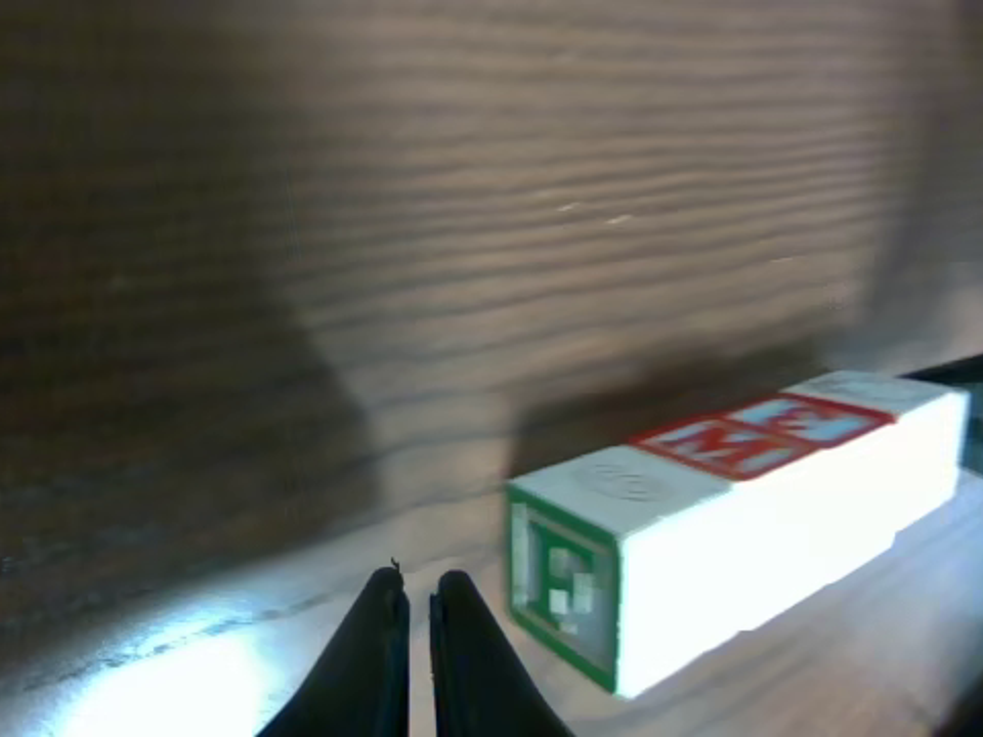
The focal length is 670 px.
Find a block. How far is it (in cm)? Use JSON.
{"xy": [695, 525], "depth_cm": 11.1}
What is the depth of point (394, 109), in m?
0.102
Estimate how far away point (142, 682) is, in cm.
9.7
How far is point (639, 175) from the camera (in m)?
0.133
